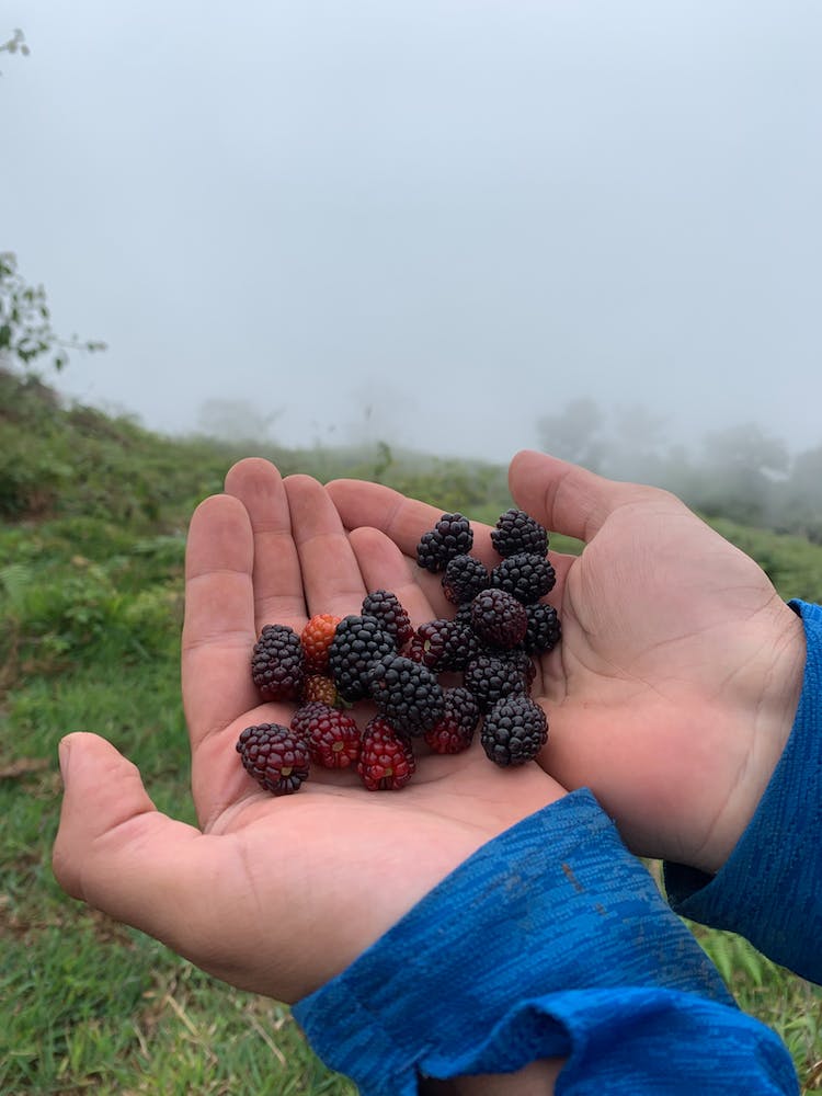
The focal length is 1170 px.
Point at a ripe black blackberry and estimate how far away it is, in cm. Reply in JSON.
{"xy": [407, 694], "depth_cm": 28.2}
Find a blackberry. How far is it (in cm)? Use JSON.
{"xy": [357, 654], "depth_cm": 29.7}
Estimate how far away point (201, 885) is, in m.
0.231
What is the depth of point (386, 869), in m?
0.229
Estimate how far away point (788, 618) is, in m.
0.291
